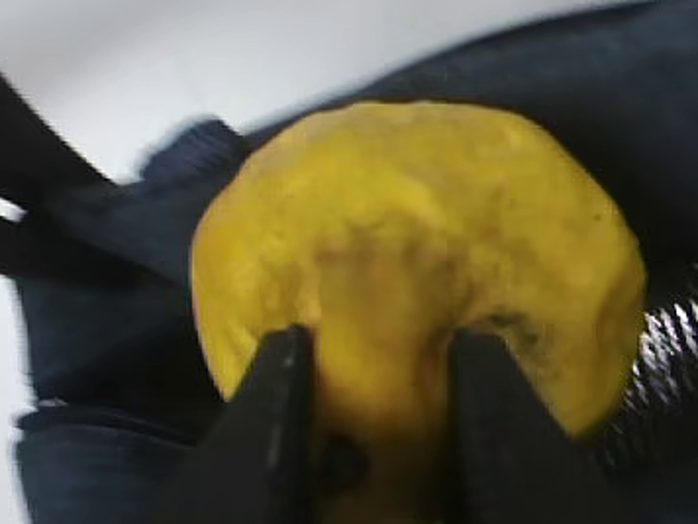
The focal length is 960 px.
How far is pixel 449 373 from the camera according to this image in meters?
0.11

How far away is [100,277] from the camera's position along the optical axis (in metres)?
0.22

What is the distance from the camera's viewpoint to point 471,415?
0.10 m

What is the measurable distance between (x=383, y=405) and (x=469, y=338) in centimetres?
1.3

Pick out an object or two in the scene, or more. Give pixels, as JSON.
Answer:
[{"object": "pear", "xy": [414, 291]}]

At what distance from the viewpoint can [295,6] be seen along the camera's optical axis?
0.42 metres

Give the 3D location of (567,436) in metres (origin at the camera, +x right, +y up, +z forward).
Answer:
(0.021, -0.016, 0.092)

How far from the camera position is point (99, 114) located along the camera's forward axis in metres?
0.44

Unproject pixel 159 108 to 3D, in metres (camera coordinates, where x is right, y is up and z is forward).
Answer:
(-0.085, 0.069, 0.433)

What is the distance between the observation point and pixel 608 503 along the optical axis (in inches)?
3.20

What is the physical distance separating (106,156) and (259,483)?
37.3 cm

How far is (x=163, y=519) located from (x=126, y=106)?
0.38 m

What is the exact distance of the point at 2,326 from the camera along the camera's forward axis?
0.43 m

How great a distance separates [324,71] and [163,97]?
7.8cm

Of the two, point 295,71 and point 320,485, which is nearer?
point 320,485

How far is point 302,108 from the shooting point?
0.41 metres
